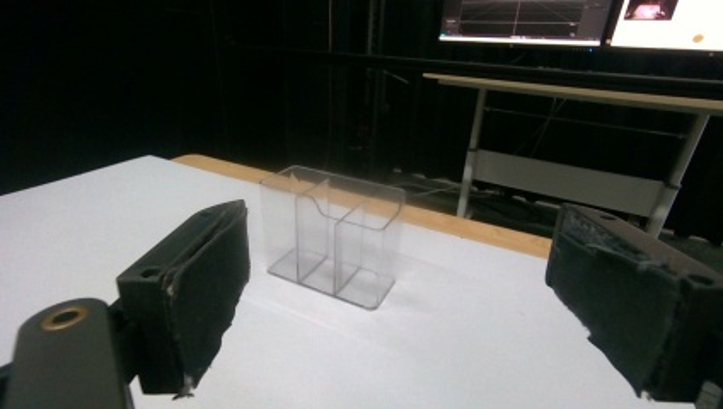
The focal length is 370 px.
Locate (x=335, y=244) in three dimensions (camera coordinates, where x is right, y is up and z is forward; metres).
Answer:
(-0.023, -0.036, 0.329)

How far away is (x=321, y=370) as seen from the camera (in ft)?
0.924

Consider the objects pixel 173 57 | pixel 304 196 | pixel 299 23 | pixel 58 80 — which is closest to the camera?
pixel 304 196

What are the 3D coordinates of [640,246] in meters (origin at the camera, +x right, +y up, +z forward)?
(0.054, -0.008, 0.071)

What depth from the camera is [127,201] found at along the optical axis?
52.1 centimetres

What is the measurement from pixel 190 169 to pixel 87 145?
82.4cm

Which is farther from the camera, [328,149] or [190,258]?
[328,149]

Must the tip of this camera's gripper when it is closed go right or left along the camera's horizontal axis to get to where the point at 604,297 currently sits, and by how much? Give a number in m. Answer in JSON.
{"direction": "right", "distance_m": 0.042}

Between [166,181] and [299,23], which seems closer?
[166,181]

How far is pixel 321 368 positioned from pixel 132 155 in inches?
54.12

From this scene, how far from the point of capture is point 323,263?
348 millimetres

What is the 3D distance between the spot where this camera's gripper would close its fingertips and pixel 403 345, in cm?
22.6

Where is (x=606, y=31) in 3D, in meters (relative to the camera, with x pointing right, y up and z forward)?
(0.875, 0.615, 1.310)

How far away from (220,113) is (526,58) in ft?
4.236

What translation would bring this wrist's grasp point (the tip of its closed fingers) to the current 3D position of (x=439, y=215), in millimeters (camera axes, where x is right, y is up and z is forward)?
(114, -12, 470)

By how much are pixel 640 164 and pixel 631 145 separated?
0.098m

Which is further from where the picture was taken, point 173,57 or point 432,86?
point 432,86

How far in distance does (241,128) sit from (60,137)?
0.674m

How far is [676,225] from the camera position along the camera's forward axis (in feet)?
5.999

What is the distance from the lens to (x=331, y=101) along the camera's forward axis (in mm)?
1610

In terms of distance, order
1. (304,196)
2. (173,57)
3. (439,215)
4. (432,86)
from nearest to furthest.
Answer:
(304,196)
(439,215)
(173,57)
(432,86)

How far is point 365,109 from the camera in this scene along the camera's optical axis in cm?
181.8

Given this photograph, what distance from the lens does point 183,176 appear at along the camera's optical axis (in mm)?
618

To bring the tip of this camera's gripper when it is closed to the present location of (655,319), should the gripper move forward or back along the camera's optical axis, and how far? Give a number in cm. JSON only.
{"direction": "back", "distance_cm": 4.8}

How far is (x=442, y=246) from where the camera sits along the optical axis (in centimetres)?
45.8

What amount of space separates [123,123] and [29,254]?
1073 mm

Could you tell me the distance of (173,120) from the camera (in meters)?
1.469
